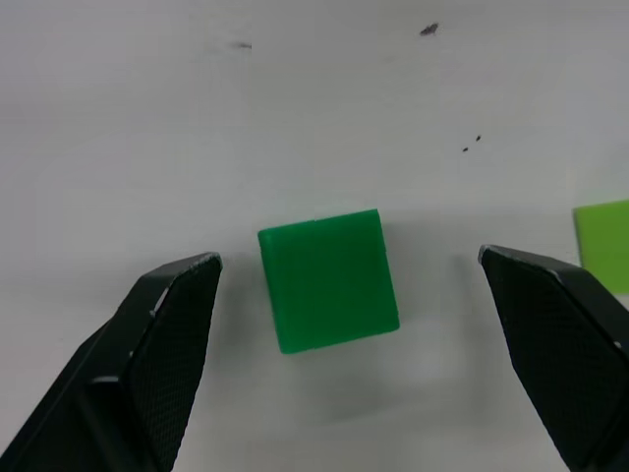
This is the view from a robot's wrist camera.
- the spot at (206, 321) z-depth: 9.0 cm
- the dark green block at (326, 280) ↔ the spot at (206, 321) distance: 3.0 cm
- the dark green block at (326, 280) depth estimate: 8.9 cm
- the spot at (195, 333) range from camera: 8.3 cm
- 3D distance between the spot at (343, 243) and the spot at (195, 333): 3.8 cm
- measured depth of the spot at (207, 81): 11.3 cm
- point-to-point distance the spot at (207, 81)–the spot at (375, 216): 6.6 cm
